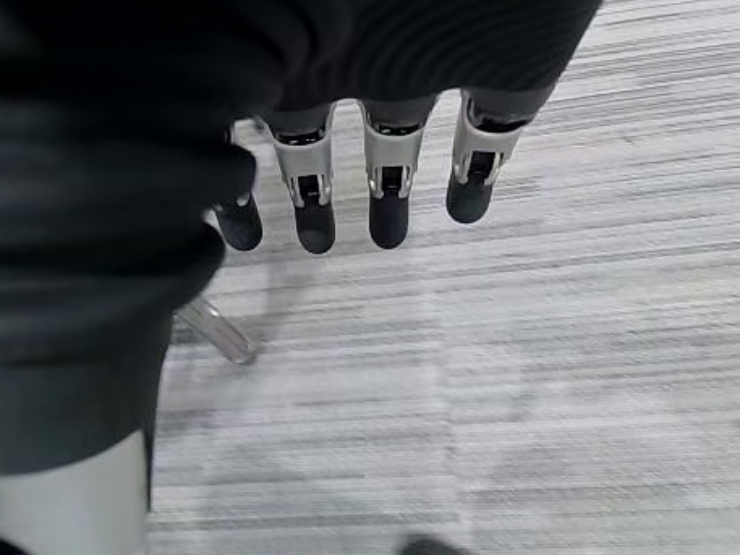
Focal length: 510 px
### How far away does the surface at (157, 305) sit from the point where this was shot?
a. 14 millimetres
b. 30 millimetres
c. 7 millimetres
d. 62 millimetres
d

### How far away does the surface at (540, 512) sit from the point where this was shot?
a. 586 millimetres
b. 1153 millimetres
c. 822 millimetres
a

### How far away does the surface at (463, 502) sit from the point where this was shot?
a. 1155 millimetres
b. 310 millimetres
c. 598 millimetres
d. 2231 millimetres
c

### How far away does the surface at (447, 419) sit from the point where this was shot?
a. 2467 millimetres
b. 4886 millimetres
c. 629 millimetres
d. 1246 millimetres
c

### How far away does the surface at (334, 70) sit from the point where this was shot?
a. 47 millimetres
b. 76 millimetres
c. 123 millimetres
b

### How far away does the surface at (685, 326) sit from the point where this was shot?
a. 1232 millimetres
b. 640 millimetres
b

